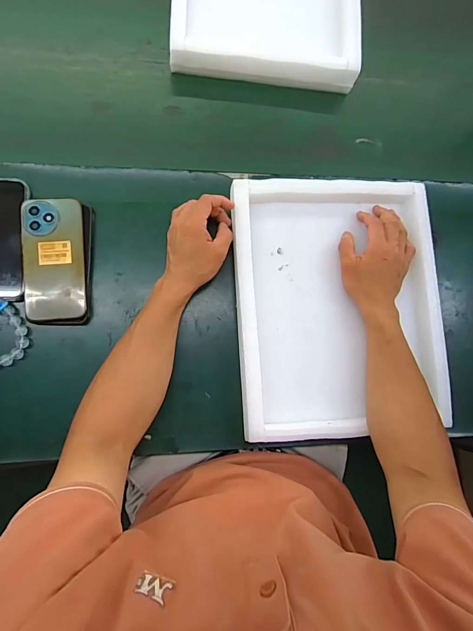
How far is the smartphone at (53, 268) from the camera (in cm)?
46.7
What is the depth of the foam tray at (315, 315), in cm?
50.9
